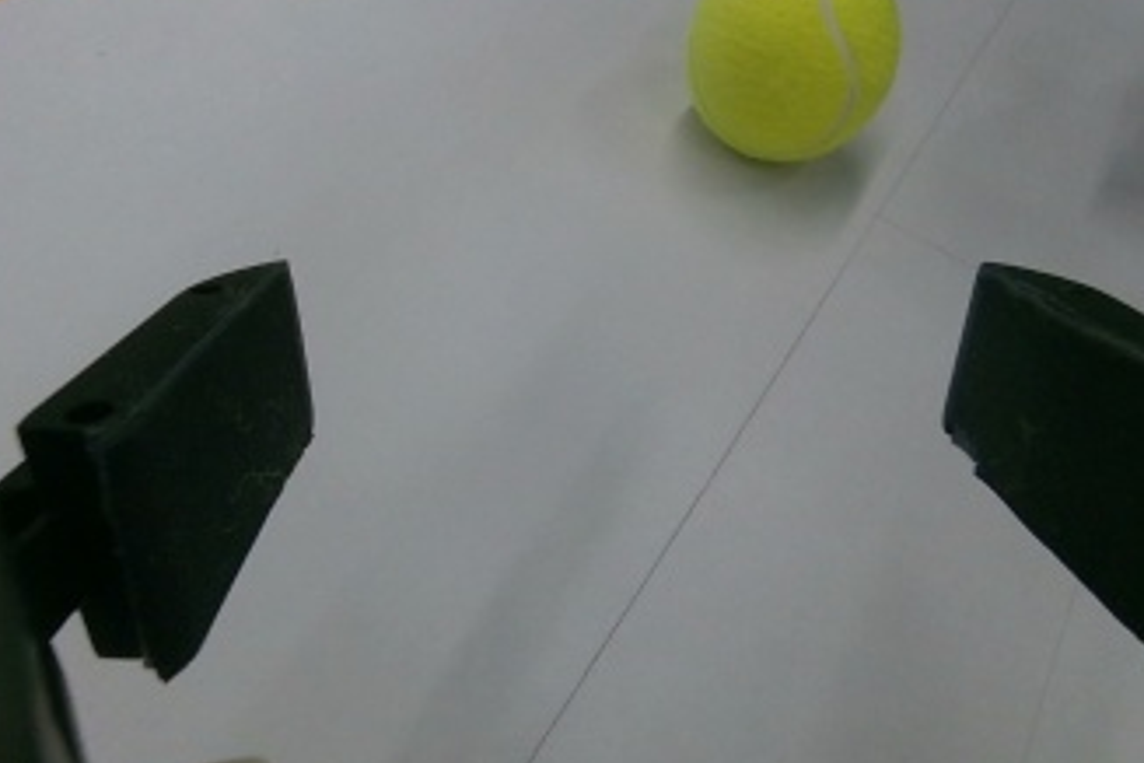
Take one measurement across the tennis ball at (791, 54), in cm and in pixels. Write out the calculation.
Physical span: about 6.1 cm
Edge pixels: (690, 54), (897, 54)
Span in the image = 897 - 690 = 207 px
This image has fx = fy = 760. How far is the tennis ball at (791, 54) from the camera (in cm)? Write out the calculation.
Depth = focal length * physical span / span in the image = 760 * 6.1 / 207 = 22.4 cm
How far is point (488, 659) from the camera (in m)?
0.167
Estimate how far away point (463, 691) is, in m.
0.163
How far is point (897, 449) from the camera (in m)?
0.207
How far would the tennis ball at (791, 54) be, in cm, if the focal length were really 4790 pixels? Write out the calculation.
Depth = focal length * physical span / span in the image = 4790 * 6.1 / 207 = 141.2 cm
